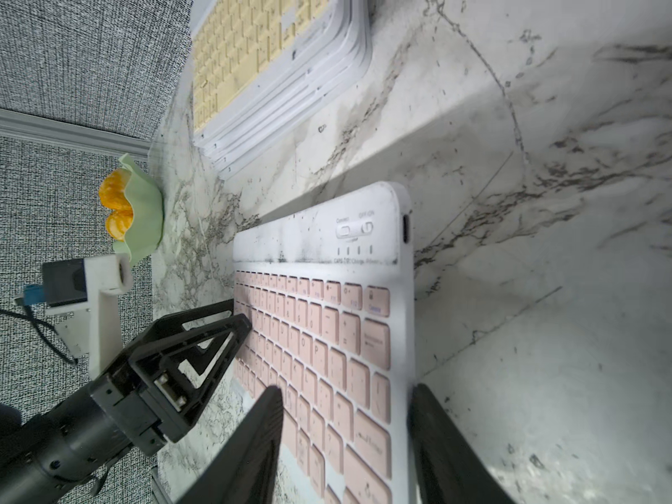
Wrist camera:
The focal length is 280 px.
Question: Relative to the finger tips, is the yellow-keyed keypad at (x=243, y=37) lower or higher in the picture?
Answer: The yellow-keyed keypad at (x=243, y=37) is higher in the picture.

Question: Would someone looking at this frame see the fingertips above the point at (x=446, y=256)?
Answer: No.

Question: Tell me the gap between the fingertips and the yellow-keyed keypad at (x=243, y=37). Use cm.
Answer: 26.0 cm, roughly.

